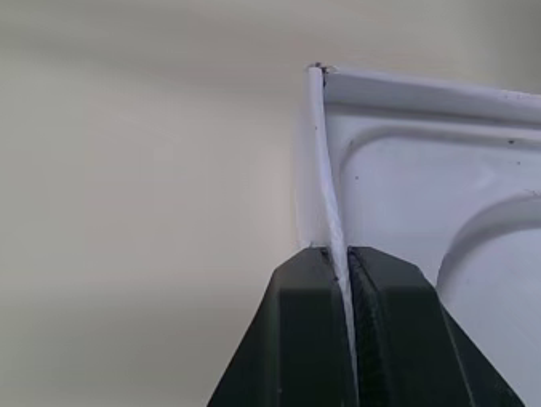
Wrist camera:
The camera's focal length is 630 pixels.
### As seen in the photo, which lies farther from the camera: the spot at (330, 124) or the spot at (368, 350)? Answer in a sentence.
Between the spot at (330, 124) and the spot at (368, 350), the greater distance from the camera belongs to the spot at (330, 124).

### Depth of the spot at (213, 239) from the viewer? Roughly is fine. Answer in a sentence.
As far as I can tell, the spot at (213, 239) is 11 centimeters from the camera.

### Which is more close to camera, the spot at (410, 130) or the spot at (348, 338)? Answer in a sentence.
Between the spot at (348, 338) and the spot at (410, 130), the nearer to the camera turns out to be the spot at (348, 338).

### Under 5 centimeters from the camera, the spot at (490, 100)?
no

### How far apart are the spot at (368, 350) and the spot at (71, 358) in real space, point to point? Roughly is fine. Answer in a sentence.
The straight-line distance between the spot at (368, 350) and the spot at (71, 358) is 5 centimeters.

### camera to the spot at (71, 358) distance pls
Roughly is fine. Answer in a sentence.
The estimated depth of the spot at (71, 358) from the camera is 10 centimeters.

